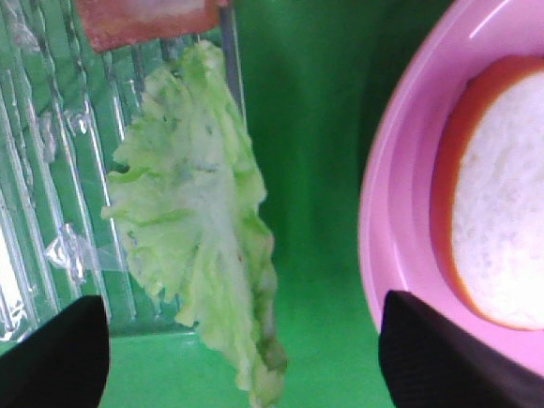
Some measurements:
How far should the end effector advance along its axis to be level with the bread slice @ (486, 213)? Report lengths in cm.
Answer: 3.9 centimeters.
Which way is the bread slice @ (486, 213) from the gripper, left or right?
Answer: Right.
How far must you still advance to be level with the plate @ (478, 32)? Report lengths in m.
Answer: 0.050 meters.
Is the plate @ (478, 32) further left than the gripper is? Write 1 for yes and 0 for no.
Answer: 0
